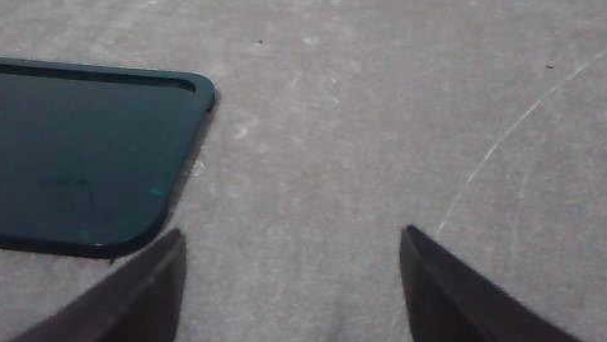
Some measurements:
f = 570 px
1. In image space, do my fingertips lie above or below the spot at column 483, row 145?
below
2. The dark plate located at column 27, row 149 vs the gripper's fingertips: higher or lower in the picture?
higher
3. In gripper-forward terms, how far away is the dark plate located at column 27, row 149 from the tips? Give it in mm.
194 mm
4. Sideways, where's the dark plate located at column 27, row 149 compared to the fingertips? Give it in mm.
151 mm left
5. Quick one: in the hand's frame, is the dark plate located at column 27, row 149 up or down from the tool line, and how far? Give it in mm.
68 mm down
